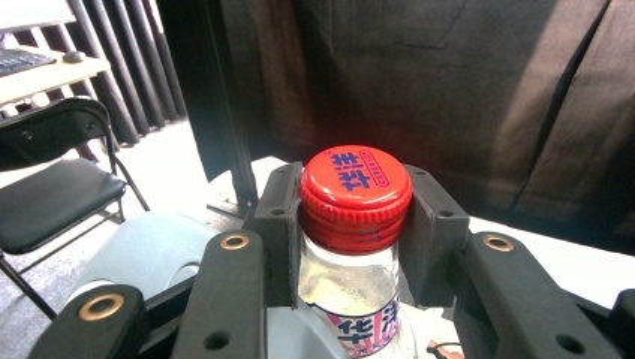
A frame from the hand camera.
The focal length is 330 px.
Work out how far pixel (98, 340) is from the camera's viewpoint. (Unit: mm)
50
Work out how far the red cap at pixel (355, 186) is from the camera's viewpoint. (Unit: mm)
87
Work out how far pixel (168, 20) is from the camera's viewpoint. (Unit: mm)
1071
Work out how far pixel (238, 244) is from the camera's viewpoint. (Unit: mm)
73
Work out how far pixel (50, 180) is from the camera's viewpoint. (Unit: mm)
1100
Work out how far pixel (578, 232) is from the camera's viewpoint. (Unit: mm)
1144
